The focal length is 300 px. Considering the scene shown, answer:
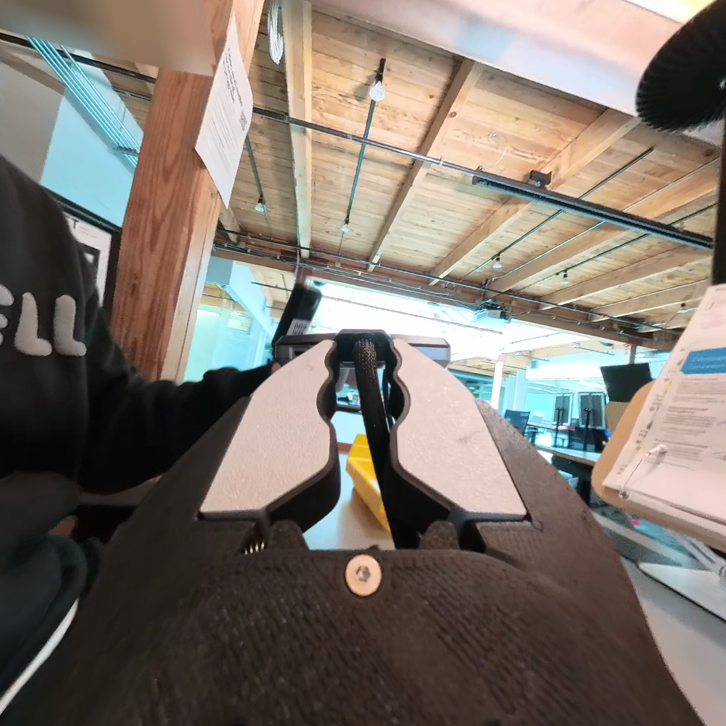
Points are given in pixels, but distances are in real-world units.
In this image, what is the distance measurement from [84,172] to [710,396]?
4.23 metres

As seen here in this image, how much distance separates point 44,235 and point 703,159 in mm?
4504

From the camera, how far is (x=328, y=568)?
0.05 metres

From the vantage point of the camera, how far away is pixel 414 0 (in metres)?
1.25

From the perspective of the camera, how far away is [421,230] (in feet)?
15.20

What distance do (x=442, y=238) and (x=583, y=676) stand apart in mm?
5223

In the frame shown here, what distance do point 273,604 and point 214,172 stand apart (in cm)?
116.9

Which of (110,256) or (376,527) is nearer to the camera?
(376,527)

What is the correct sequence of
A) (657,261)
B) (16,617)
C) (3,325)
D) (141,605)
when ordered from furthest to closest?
(657,261) > (3,325) > (16,617) > (141,605)

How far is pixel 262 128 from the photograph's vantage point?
3.17 meters

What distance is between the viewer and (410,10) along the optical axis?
49.13 inches

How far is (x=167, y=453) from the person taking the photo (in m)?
0.35

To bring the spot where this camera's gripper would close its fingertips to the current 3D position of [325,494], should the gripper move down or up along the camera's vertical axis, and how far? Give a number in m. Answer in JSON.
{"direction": "down", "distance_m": 0.039}

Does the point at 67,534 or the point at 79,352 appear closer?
the point at 79,352

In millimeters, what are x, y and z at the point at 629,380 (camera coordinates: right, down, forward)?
(1542, 99, 1761)

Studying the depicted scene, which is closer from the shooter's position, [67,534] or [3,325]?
[3,325]

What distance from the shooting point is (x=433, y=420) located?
0.281 feet

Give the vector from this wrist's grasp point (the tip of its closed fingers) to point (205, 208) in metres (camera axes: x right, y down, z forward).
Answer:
(-0.472, -0.456, 0.769)

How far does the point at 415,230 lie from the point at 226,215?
289.0 centimetres

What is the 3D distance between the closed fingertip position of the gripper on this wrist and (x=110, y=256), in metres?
0.87

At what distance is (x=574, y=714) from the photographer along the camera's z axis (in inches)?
1.47

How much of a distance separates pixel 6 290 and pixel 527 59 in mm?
1914

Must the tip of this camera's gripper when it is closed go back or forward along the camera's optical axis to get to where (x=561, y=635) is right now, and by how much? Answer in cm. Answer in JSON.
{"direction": "back", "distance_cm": 10.1}

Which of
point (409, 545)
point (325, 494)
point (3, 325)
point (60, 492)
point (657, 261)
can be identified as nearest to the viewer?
point (325, 494)

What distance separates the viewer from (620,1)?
56.47 inches

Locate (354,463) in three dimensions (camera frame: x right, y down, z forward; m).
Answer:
(-0.016, 0.189, 0.573)

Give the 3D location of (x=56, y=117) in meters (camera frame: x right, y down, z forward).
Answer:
(-2.451, -1.966, 2.438)
